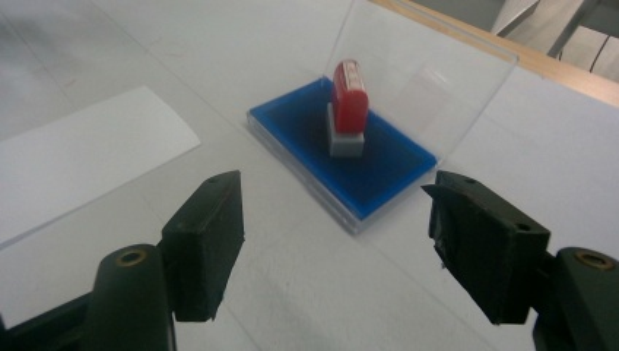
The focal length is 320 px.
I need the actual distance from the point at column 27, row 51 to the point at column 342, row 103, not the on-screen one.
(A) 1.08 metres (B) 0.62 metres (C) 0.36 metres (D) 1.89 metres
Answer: C
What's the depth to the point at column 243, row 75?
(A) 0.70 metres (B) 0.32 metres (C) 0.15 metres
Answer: B
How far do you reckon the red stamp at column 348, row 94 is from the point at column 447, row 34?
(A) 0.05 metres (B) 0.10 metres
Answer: B
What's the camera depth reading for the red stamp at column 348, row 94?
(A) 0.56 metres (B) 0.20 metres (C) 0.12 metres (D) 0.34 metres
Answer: B
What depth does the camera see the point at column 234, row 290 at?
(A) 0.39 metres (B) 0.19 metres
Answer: B
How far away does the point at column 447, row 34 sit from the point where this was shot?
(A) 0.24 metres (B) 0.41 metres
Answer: A
